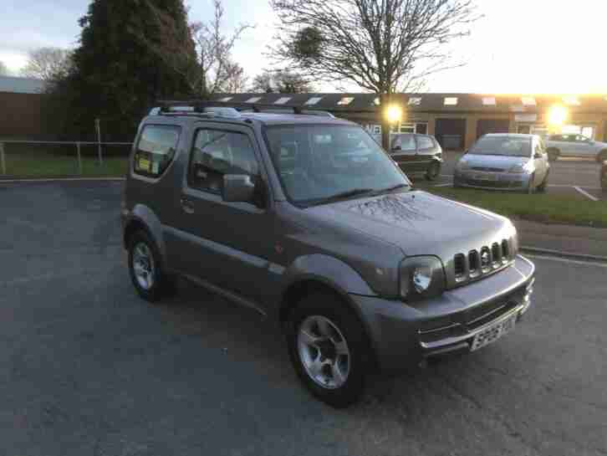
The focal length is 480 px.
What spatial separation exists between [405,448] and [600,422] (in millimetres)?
1330

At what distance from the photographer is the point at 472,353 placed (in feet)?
13.1

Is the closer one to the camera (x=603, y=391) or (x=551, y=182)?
(x=603, y=391)

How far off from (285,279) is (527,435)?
1822mm

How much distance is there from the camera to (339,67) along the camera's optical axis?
1180 centimetres

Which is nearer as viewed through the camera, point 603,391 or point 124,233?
point 603,391

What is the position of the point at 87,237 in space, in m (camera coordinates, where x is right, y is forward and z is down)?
(-3.68, 8.15, 0.16)

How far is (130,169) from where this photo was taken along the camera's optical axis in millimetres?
5398

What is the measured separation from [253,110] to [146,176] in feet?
4.41

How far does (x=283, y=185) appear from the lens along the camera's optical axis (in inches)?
143

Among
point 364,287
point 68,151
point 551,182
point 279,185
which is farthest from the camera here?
point 68,151

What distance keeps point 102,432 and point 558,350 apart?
3596mm

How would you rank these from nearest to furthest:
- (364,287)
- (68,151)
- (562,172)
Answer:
1. (364,287)
2. (562,172)
3. (68,151)

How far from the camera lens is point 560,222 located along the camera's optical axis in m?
8.84

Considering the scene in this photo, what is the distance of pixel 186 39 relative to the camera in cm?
2117

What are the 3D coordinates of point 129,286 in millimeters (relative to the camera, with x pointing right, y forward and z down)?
(-2094, 5750, 703)

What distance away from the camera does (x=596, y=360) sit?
3900mm

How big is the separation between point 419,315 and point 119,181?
1467 cm

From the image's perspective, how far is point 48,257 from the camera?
22.6 feet

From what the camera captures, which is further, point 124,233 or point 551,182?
point 551,182

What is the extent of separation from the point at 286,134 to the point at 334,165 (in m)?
0.48

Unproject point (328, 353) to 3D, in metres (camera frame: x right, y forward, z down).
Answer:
(0.17, 3.34, 0.87)

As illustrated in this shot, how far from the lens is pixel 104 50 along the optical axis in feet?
87.8
